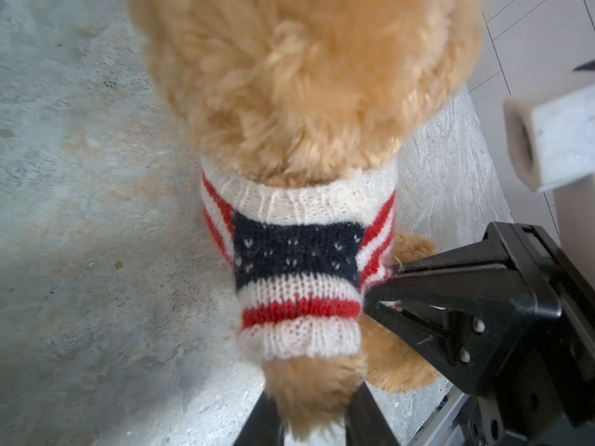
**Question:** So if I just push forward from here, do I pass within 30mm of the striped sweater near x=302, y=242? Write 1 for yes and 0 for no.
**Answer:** 0

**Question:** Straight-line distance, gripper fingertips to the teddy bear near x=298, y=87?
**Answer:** Around 9.1cm.

